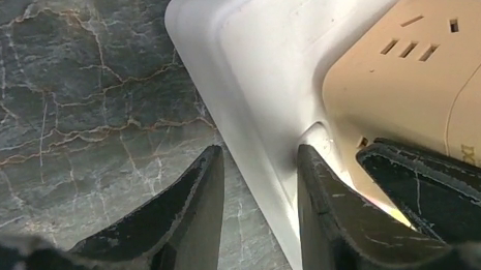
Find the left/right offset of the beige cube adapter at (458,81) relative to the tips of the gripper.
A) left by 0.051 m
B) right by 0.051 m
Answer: B
